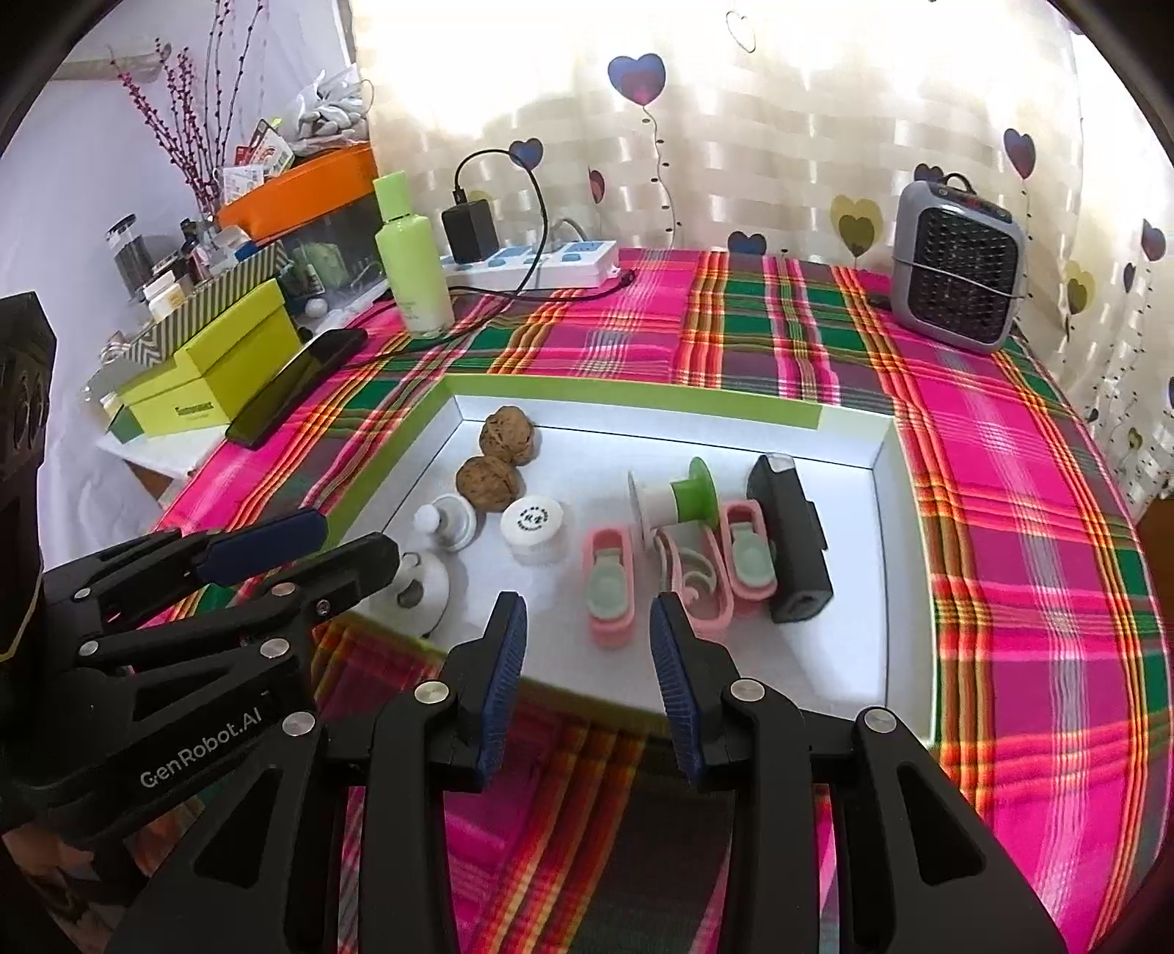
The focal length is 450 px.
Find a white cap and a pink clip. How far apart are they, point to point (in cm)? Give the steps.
White cap: at (532, 521), depth ≈ 18.1 cm
Pink clip: at (609, 634), depth ≈ 14.5 cm
Offset in the image plane ≈ 4.6 cm
Depth offset = 18.1 − 14.5 = 3.6 cm
Total distance = √(offset in the image plane² + depth offset²) = √(4.6² + 3.6²) = 5.8 cm
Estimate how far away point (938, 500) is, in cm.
17.4
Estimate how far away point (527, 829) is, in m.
0.117
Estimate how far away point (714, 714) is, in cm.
7.2
